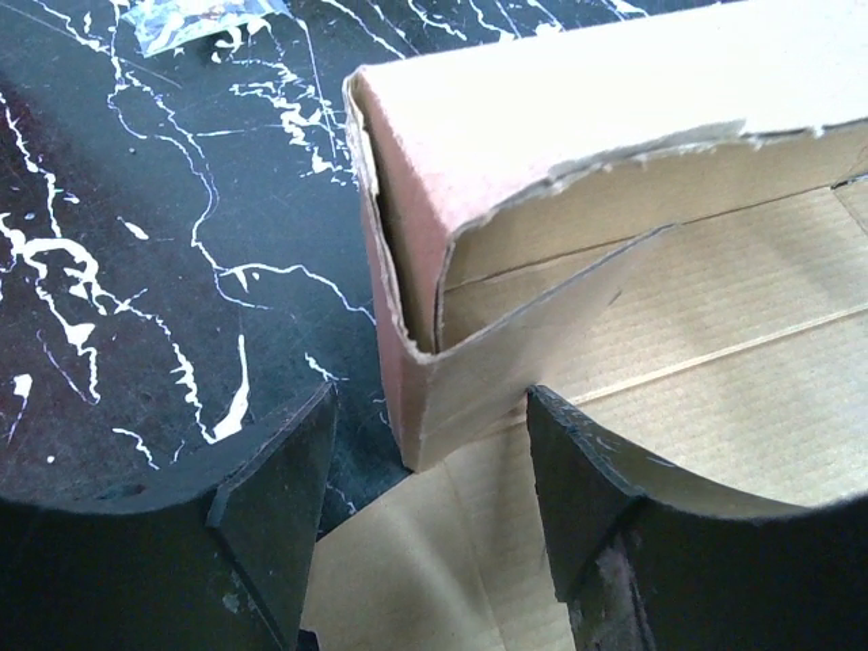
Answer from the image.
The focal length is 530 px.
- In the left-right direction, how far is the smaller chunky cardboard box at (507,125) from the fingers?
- It's 13 millimetres to the right.
